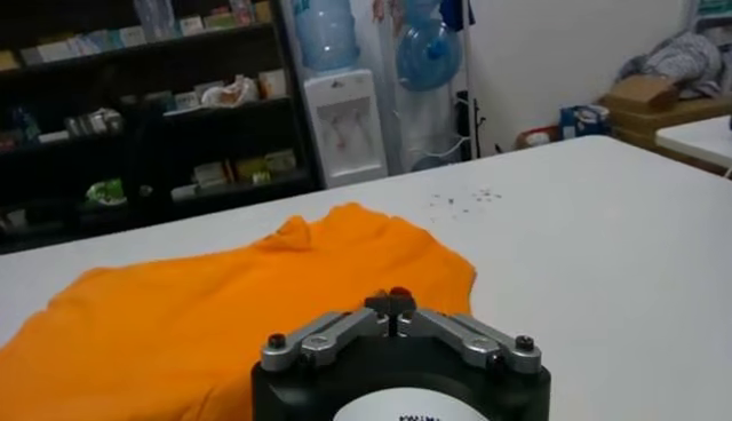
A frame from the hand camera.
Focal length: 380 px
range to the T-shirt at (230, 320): 15.8in
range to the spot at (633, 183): 20.3in
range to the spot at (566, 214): 18.7in
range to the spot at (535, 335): 12.5in
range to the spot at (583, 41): 78.9in
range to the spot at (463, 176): 25.2in
